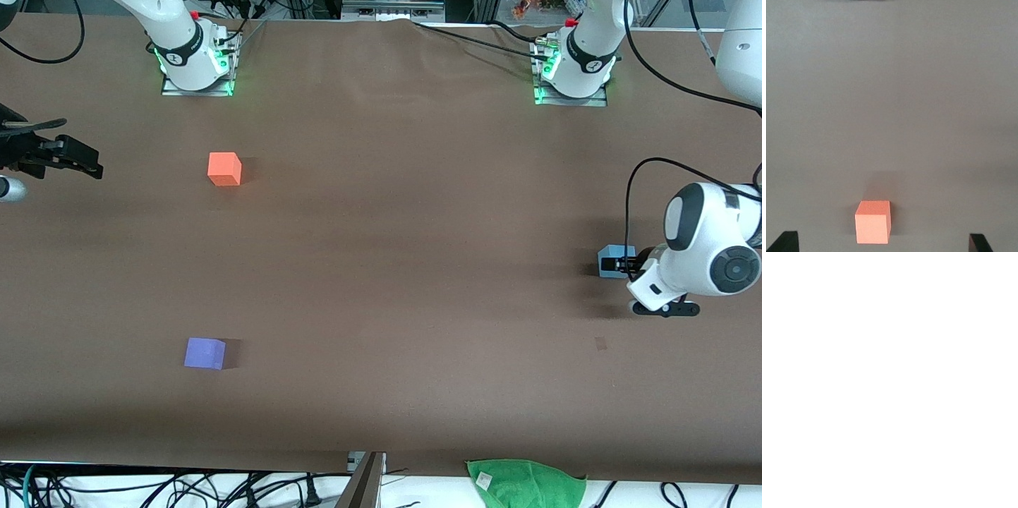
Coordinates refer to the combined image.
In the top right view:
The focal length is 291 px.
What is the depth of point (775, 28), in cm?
52.4
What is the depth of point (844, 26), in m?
0.517
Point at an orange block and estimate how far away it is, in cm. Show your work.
Location: (873, 221)
Opposite edges: (872, 200), (872, 244)
Apparent span = 244 - 200 = 44 px
Physical span ≈ 8.4 cm
Distance = focal length · physical span / apparent span = 291 · 8.4 / 44 = 55.6 cm
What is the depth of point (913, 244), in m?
0.624
